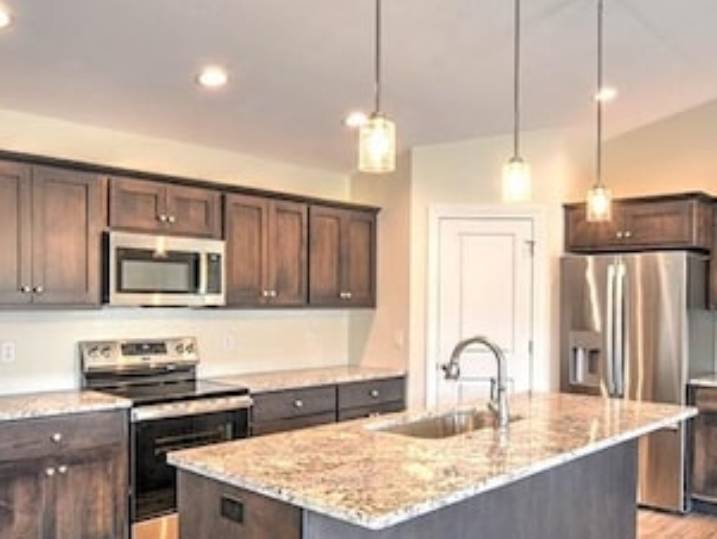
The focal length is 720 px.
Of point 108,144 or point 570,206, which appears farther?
point 570,206

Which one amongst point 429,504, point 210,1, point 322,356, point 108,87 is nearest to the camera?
point 429,504

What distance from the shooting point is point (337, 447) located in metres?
2.46

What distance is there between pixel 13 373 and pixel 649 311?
13.1ft

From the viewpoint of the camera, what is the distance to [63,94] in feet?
12.6

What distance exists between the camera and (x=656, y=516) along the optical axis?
475 centimetres

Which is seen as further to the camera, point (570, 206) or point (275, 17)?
point (570, 206)

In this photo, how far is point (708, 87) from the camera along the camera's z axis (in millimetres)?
5054

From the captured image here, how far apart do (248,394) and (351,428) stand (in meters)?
1.53

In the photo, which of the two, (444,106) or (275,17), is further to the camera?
(444,106)

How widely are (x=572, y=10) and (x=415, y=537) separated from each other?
2749mm

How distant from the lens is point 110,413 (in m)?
3.58

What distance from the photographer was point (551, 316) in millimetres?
5343

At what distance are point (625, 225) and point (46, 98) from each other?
3.83 metres

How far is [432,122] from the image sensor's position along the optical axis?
16.4 feet

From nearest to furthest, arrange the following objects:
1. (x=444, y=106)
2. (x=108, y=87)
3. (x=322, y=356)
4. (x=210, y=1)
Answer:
(x=210, y=1)
(x=108, y=87)
(x=444, y=106)
(x=322, y=356)

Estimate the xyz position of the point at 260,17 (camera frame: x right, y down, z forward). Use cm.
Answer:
(-45, -114, 337)

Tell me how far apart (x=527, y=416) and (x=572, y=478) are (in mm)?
338

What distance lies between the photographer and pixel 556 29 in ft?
12.9

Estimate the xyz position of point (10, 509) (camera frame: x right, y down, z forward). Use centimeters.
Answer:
(-161, 111, 322)

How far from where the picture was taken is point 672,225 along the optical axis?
497 centimetres

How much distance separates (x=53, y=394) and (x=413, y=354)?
2620mm

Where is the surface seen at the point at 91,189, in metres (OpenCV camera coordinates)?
(-1.45, -0.42, 3.92)
